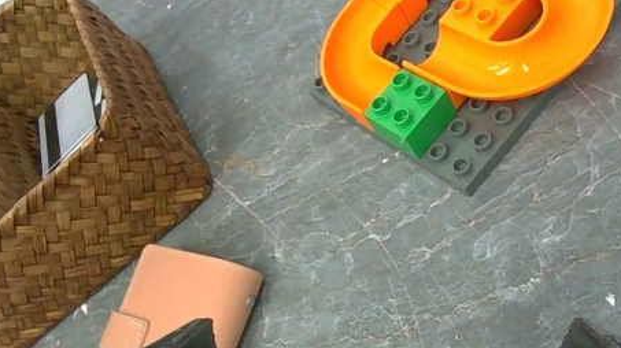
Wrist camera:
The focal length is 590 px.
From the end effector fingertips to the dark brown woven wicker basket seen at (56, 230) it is 25.5 centimetres.
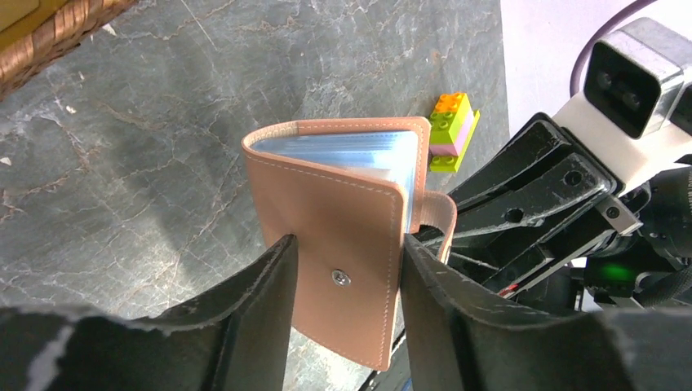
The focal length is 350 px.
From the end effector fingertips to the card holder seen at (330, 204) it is 3.0 centimetres.
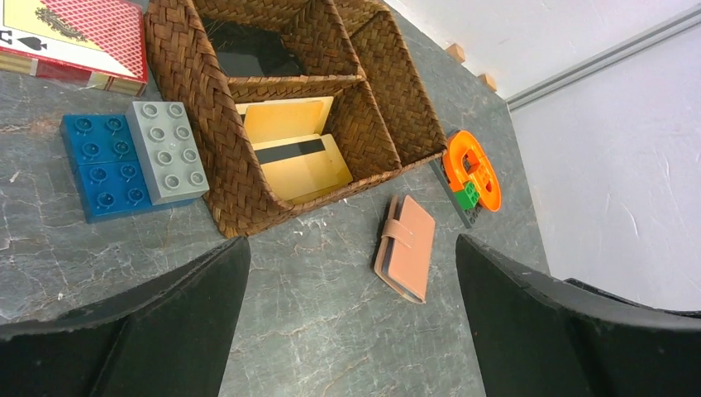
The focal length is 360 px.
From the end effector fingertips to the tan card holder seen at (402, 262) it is 24.3 centimetres.
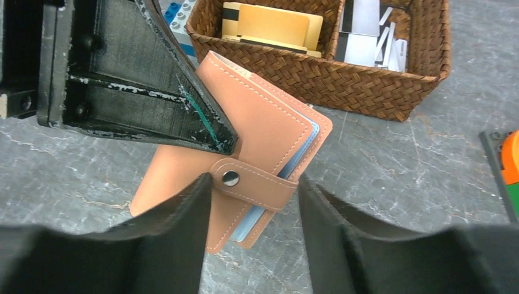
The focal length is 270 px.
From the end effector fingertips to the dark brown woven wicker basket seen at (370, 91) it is 18.5 centimetres.
